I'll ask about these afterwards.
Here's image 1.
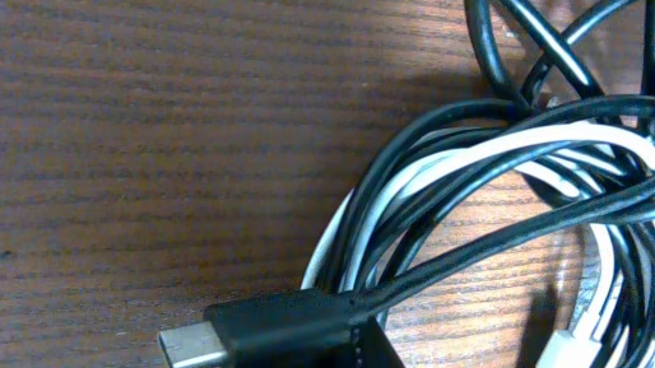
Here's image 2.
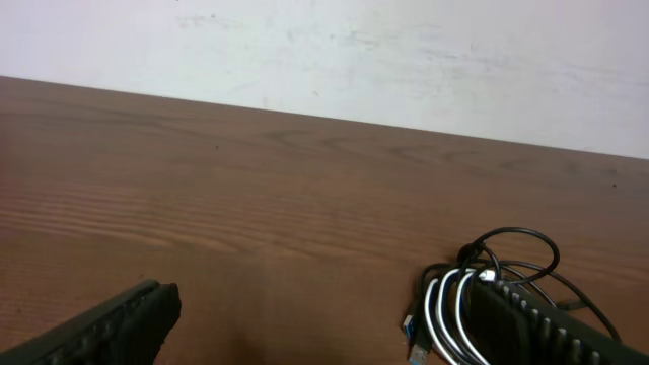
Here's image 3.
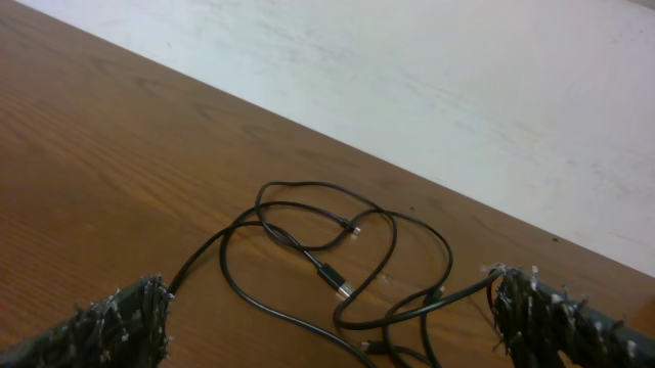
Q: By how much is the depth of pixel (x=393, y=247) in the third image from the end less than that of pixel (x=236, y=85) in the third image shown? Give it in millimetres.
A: 522 mm
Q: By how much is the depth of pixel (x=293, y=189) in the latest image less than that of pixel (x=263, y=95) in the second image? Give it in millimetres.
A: 141 mm
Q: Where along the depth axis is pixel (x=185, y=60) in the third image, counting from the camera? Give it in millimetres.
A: ~620 mm
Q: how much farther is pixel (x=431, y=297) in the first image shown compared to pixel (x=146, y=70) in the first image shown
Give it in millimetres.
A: ~32 mm
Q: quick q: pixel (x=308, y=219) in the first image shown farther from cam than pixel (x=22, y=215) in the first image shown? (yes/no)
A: yes
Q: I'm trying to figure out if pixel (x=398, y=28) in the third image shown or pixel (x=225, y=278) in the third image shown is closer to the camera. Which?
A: pixel (x=225, y=278) in the third image shown
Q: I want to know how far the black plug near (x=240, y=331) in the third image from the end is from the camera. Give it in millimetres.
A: ~66 mm
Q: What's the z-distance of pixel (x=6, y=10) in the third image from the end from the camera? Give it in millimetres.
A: ~70 mm
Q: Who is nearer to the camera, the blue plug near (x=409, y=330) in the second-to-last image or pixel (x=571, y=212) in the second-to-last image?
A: the blue plug near (x=409, y=330) in the second-to-last image
